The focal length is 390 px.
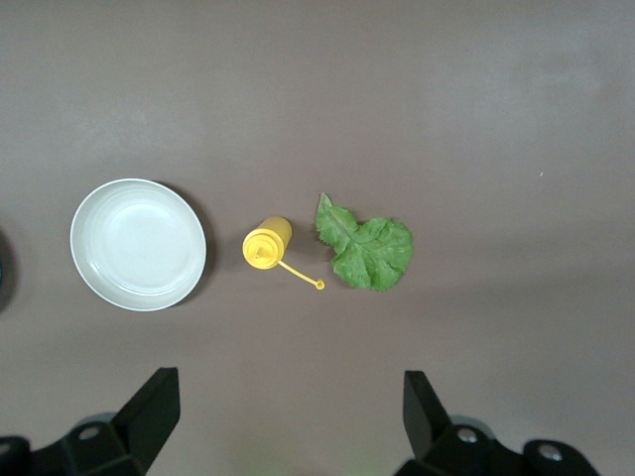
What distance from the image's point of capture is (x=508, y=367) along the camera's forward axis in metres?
0.617

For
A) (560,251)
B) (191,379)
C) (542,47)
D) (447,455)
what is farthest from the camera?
(191,379)

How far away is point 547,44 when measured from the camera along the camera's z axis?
0.524m

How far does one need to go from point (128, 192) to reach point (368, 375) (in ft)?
1.521

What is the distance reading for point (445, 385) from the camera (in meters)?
0.624

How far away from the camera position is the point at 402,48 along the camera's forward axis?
52.6cm

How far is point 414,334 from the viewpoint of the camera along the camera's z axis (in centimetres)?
60.7

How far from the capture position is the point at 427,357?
615 millimetres

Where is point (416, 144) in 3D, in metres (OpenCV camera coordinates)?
(0.138, -0.137, 0.551)

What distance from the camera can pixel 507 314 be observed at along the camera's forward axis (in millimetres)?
600

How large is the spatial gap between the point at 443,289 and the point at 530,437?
311 millimetres

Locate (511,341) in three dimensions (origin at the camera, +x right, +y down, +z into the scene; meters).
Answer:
(0.306, 0.163, 0.609)

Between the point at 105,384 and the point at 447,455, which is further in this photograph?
the point at 105,384

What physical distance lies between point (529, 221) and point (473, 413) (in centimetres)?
32.7

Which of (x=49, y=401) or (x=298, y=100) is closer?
(x=298, y=100)

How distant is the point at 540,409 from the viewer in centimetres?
63.2

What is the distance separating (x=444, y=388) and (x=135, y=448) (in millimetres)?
599

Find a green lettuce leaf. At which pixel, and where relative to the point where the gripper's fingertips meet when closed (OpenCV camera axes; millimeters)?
(369, 250), offset (83, -44, 400)
